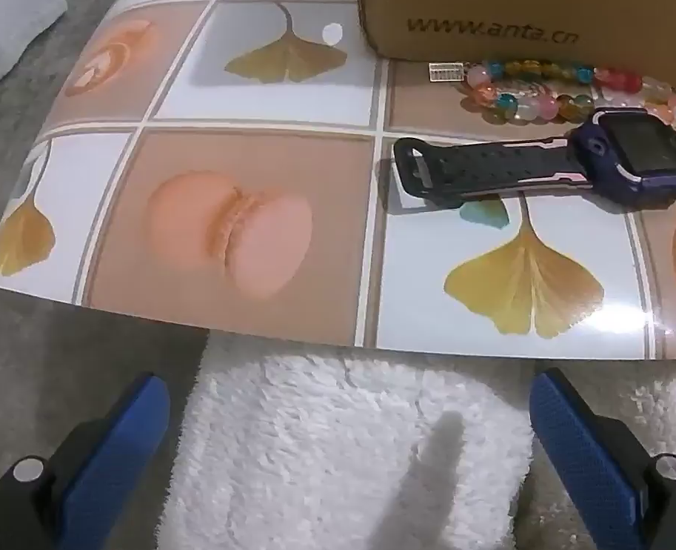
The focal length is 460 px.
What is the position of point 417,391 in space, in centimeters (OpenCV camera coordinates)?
(2.9, 4.3, 16.3)

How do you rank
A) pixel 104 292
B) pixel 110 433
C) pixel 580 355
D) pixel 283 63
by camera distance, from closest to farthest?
pixel 110 433 < pixel 580 355 < pixel 104 292 < pixel 283 63

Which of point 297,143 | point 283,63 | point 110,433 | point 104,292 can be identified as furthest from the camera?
point 283,63

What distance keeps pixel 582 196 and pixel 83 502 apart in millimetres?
201

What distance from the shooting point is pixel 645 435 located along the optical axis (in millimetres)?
145

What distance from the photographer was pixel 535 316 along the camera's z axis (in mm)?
156

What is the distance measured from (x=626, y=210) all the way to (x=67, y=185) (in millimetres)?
262

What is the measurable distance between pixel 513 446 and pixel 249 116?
18.4 centimetres

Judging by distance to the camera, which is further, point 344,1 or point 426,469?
point 344,1

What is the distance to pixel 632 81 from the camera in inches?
7.63

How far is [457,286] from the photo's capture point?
0.533 feet

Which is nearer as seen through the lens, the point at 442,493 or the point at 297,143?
the point at 442,493

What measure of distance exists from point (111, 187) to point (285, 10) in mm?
147

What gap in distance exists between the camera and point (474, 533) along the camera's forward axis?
0.487 ft

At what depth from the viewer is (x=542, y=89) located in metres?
0.20

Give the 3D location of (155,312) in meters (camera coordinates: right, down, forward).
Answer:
(-0.071, 0.015, 0.167)

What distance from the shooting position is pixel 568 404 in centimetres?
9.4

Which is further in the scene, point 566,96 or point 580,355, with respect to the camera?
point 566,96

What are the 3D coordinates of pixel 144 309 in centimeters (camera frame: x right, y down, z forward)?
(-7.6, 1.4, 16.7)

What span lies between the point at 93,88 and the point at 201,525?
23.3 centimetres

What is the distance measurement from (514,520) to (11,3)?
158.6 cm

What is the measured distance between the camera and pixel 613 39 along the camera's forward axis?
6.98 inches

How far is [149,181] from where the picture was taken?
19.0 centimetres
